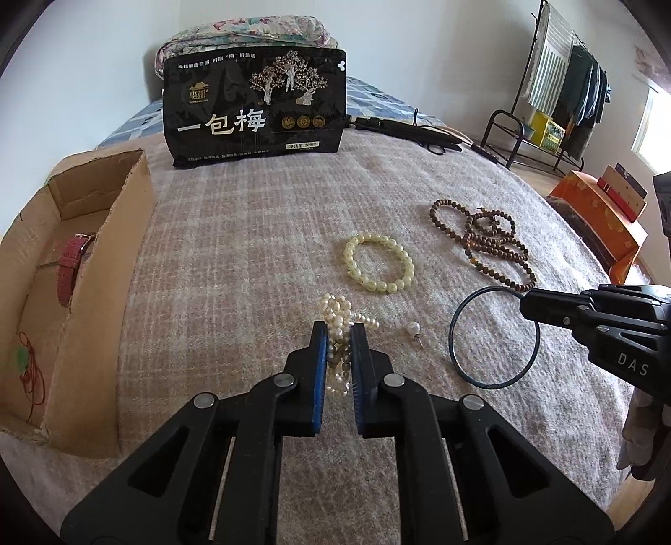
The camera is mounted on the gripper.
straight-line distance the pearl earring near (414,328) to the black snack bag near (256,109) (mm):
298
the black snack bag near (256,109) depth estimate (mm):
269
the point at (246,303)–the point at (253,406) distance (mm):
104
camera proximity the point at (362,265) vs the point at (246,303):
point at (246,303)
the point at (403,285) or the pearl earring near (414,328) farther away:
point at (403,285)
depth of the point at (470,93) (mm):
1499
